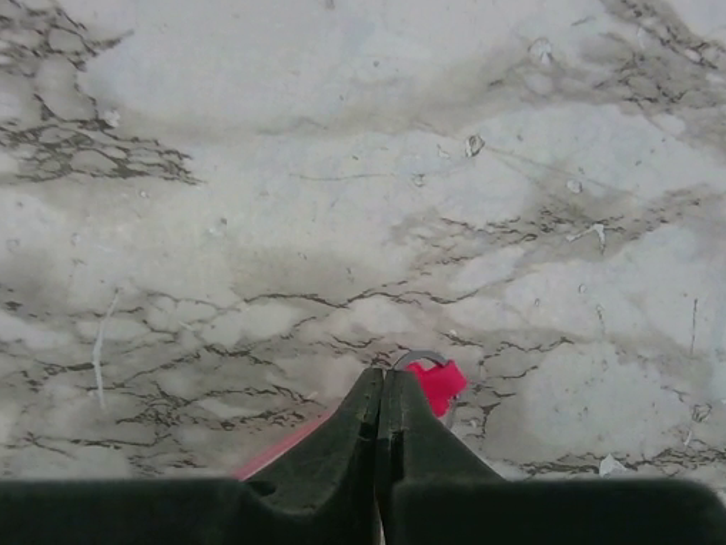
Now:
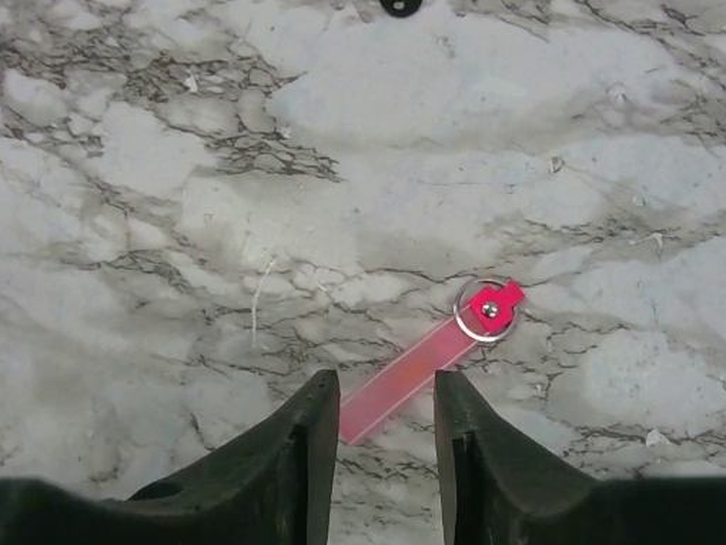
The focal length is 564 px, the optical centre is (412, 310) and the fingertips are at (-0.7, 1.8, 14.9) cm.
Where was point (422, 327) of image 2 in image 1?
[325, 365]
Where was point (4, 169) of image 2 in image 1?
out of view
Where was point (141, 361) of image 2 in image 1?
out of view
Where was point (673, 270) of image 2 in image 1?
[619, 268]
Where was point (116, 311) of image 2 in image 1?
out of view
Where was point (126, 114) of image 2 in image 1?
out of view
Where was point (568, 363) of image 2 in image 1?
[505, 390]
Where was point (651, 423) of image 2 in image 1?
[603, 449]
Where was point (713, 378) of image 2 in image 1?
[668, 390]
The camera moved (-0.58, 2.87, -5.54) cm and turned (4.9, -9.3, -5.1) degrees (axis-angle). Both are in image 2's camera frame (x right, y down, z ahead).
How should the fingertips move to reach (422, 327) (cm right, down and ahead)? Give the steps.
Match in image 1: (325, 365)
Lens distortion: small
Without the rotation = (325, 365) rotated by (-4.9, 9.3, 5.1) degrees = (410, 409)
Shift in y = 409 − 327 = 82 px
Pixels from centre = 409 − 310 = 99 px
Depth = (focal length × move down − pixels from centre × move ahead) / shift = (564 × 2.87 − 99 × (-5.54)) / 82 = (1618.68 − (-548.46)) / 82 = 2167.14 / 82 = 26.4 cm
Right of the camera = (x − centre x) × depth / focal length = (422 − 412) × 26.4 / 564 = 0.5 cm
Down from the camera = (y − centre y) × depth / focal length = (327 − 310) × 26.4 / 564 = 0.8 cm
Offset = (right, down, depth) − fingertips = (0.5, 0.8, 26.4) − (-0.7, 1.8, 14.9) = (1.2, -1.0, 11.5) cm
Would the fingertips close on that exact spot? no
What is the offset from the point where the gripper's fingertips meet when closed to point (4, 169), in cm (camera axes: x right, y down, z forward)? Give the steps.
Match in image 1: out of view, so can't triangulate
Estimated depth ≈ 28.2 cm
Right of the camera ≈ -20.7 cm
Down from the camera ≈ -7.2 cm
Offset = (right, down, depth) − fingertips = (-20.7, -7.2, 28.2) − (-0.7, 1.8, 14.9) = (-20.0, -9.0, 13.3) cm
Would the fingertips close on that exact spot? no
